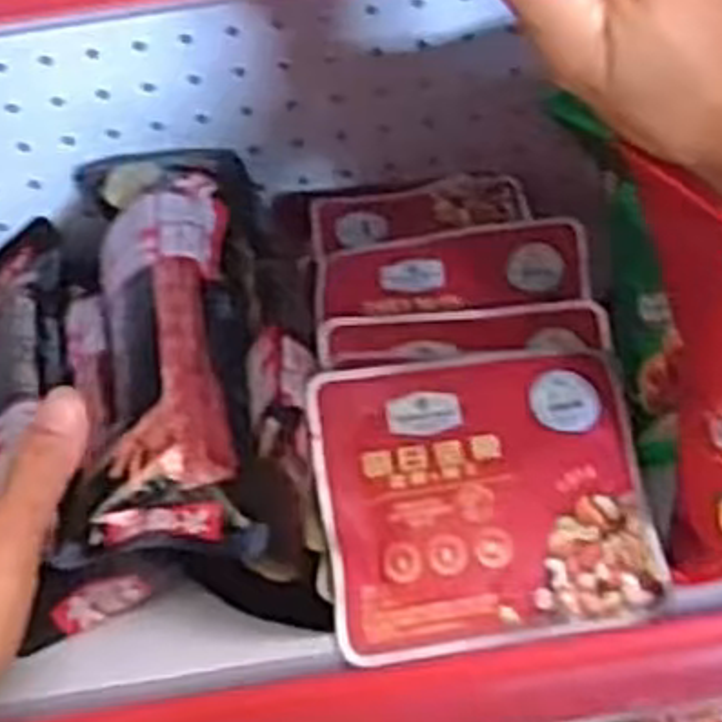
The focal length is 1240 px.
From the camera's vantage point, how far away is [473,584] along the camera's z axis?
519 mm

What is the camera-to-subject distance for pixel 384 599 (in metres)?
0.521

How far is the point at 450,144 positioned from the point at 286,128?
0.096 m

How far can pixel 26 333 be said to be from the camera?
2.121ft

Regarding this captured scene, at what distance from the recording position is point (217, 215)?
0.640m

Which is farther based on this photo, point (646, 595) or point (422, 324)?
point (422, 324)

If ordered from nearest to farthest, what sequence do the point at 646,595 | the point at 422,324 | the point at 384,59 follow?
the point at 646,595 → the point at 422,324 → the point at 384,59

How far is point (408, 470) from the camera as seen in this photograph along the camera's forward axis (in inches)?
21.05

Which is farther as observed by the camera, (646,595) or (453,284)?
(453,284)

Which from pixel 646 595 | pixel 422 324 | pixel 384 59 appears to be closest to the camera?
pixel 646 595

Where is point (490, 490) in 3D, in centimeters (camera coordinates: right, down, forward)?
(5.3, 5.2, 52.8)

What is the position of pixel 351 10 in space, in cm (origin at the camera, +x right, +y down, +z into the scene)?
(-0.5, -18.8, 65.0)

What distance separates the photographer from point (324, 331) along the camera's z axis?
0.606 meters

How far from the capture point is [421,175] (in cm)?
72.1

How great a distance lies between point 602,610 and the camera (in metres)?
0.518

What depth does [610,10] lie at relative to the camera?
311 millimetres

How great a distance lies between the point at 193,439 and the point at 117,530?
4.9 centimetres

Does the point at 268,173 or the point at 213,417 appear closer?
the point at 213,417

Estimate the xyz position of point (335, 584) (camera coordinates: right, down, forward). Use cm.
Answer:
(-1.1, 8.9, 52.3)

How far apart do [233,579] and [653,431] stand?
0.625 feet

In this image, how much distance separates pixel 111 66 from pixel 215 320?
0.543ft

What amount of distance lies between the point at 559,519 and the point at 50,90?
35.1 centimetres

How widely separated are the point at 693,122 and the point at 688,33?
0.090 ft
